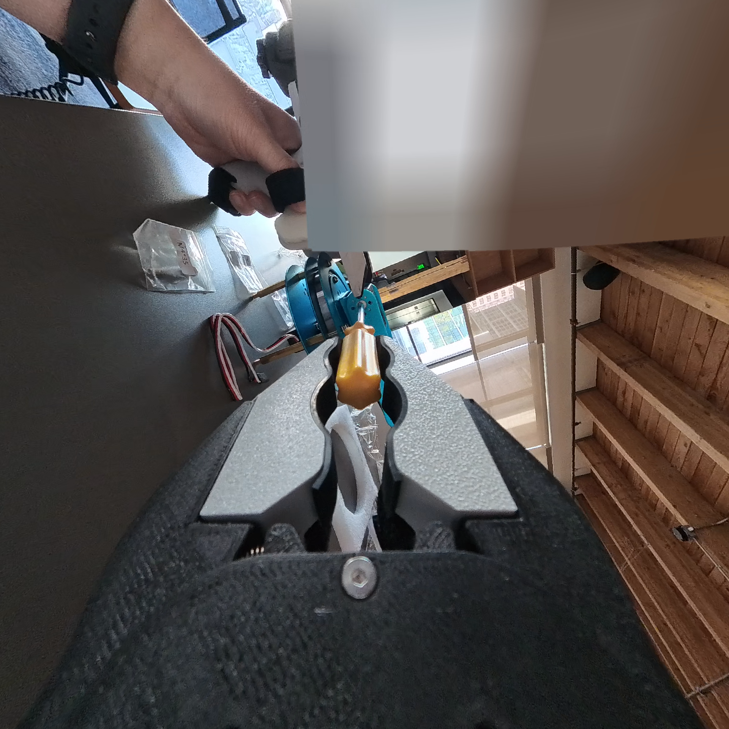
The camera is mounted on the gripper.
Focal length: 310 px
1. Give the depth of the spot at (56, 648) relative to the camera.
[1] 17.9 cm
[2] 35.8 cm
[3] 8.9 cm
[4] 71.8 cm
[3] 8.9 cm
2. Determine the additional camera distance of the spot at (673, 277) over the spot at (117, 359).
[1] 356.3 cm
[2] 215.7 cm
[2] 215.7 cm
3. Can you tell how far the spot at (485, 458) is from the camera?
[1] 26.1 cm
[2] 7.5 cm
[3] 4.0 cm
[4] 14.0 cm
[2] 7.5 cm
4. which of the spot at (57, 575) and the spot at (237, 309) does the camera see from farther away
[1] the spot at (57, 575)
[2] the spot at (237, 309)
[2] the spot at (237, 309)
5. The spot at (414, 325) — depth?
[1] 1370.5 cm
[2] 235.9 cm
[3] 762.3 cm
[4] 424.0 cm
[4] 424.0 cm
